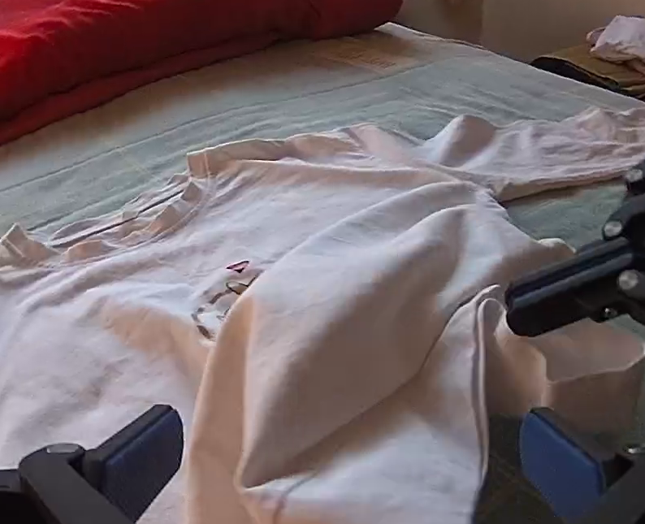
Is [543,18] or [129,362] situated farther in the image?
[543,18]

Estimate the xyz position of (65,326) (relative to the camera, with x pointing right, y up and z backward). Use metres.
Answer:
(-0.164, -0.040, -0.361)

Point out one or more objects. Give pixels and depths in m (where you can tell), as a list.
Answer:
- red duvet (51,41): 0.685 m
- white long-sleeved T-shirt (327,285)

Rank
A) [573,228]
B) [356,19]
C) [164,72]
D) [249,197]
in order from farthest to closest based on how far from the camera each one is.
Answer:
[356,19]
[164,72]
[249,197]
[573,228]

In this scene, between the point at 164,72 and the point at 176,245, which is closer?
the point at 176,245

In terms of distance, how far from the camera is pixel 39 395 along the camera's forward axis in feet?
1.016

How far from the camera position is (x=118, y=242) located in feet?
1.466

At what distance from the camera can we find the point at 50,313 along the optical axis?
14.76 inches

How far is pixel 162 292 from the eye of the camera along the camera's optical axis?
384 mm

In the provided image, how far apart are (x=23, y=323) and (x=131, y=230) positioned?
0.413 feet

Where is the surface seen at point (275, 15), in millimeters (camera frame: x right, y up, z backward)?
(-74, 374, -867)

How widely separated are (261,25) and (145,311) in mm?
635

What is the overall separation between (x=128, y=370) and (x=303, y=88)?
499 mm

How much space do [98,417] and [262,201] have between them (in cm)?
23.5

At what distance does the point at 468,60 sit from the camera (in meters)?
0.840

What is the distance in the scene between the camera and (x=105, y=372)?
32.4 cm

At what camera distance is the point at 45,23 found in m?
0.705

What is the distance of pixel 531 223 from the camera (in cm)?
43.4
